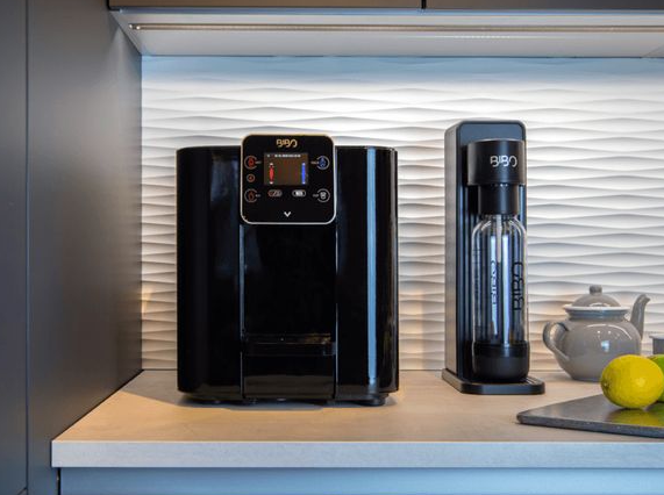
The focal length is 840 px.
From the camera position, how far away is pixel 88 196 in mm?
1179

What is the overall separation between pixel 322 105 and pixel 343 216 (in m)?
0.46

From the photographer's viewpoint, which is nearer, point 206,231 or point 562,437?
point 562,437

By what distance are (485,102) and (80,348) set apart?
88 cm

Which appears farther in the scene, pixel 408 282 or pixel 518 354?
pixel 408 282

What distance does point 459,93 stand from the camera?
62.6 inches

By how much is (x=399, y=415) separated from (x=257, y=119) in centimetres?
69

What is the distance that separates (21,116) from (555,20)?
0.84m

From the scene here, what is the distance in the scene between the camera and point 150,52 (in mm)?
1575

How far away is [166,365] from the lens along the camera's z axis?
1596 mm

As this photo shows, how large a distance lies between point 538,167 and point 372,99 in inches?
13.5

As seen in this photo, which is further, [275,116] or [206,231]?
[275,116]

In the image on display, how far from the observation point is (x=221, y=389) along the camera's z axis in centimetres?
119

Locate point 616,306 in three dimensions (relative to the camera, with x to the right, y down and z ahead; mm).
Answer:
(495, 102, 1446)

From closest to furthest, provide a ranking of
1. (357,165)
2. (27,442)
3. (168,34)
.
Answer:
(27,442)
(357,165)
(168,34)

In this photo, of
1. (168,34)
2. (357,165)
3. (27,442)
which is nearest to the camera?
(27,442)

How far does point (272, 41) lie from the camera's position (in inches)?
57.8

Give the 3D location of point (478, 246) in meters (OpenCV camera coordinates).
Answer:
(0.24, 0.00, 1.35)

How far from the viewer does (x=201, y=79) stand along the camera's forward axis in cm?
160

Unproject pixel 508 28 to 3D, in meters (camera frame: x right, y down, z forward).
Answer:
(0.29, -0.36, 1.38)

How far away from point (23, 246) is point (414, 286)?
2.80 feet

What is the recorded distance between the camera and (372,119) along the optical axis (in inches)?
62.6

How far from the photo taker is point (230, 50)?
5.05 feet
